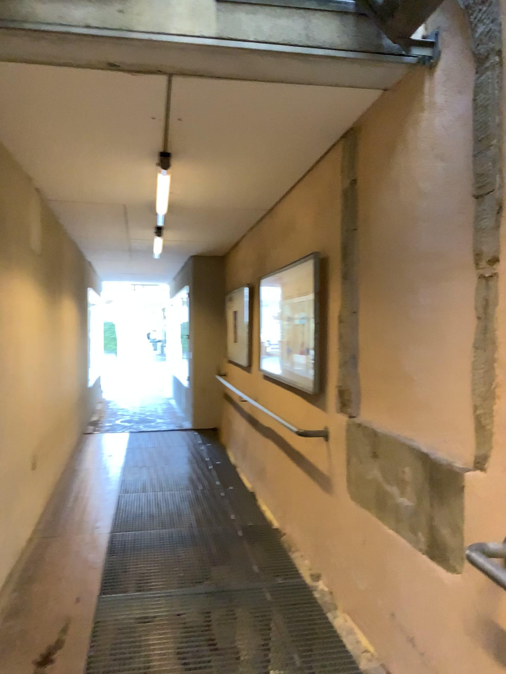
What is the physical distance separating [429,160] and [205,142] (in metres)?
1.41

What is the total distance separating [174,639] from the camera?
272 cm

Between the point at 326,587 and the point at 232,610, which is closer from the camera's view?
the point at 232,610

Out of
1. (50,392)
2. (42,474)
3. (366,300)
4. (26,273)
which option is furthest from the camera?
(50,392)

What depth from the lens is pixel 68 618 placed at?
290 centimetres

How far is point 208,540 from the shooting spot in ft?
13.0

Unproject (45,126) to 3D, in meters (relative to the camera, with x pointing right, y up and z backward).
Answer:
(-1.10, 1.10, -2.97)

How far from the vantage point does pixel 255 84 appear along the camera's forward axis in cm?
244

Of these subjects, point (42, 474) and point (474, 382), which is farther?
point (42, 474)

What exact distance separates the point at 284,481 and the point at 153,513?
1.13 meters

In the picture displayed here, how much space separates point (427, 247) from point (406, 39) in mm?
810

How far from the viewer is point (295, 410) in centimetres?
403

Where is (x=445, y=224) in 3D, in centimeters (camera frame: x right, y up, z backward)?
(72, 42, -212)

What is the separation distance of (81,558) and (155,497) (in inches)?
51.3

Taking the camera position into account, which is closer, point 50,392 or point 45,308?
point 45,308

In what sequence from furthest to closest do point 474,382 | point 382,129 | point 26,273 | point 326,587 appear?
point 26,273, point 326,587, point 382,129, point 474,382

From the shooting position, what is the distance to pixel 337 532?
3.16m

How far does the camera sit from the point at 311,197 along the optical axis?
3.81 meters

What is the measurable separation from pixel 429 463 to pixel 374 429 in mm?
632

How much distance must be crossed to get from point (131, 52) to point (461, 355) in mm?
1685

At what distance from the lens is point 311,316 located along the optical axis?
363cm

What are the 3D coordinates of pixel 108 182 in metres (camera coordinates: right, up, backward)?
(-1.04, 1.09, -4.00)

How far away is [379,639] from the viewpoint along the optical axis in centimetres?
257
